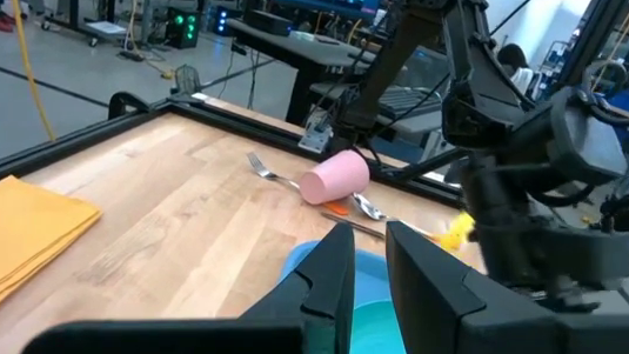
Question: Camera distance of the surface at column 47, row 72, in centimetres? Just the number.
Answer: 313.6

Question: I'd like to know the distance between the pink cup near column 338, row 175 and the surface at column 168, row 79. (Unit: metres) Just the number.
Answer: 3.620

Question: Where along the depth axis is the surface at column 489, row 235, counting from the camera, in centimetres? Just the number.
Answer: 30.4

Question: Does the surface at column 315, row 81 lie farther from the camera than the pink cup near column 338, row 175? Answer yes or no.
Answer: yes

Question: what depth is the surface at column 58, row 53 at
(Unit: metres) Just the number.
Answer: 3.607

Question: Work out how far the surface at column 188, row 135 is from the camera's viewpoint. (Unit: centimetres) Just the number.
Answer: 73.1

